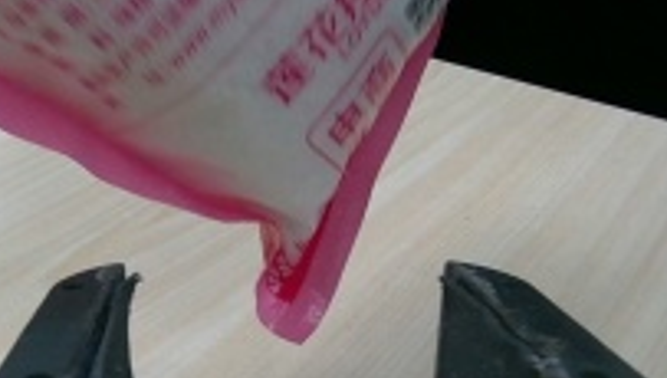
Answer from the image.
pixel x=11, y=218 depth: 10.4 inches
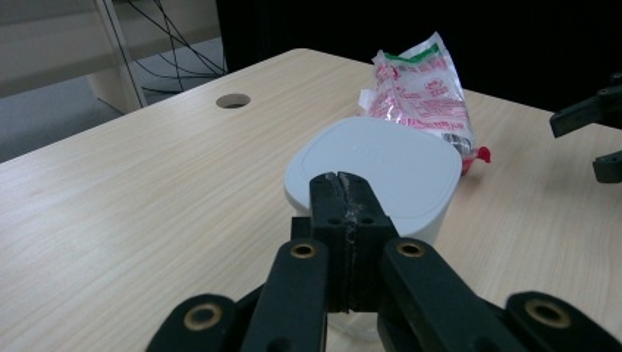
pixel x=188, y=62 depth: 70.2 inches
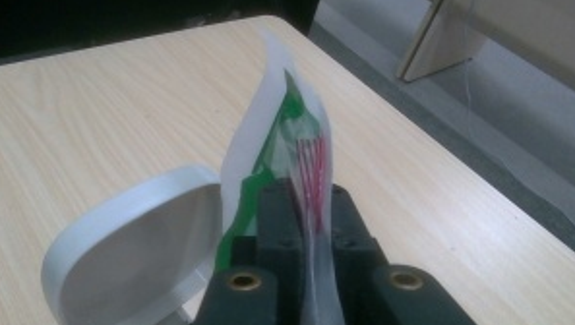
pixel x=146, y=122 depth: 16.0 inches
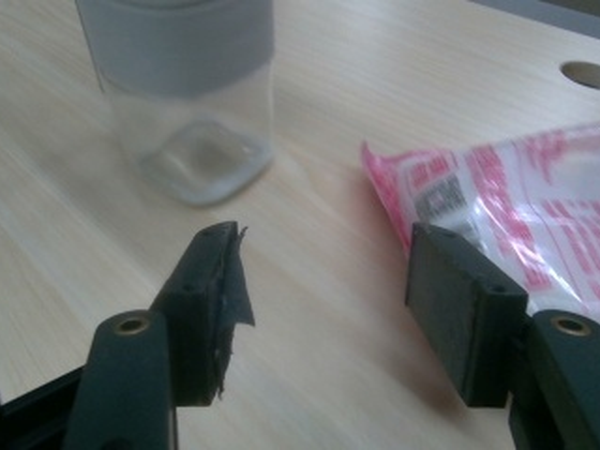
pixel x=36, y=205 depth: 8.5 inches
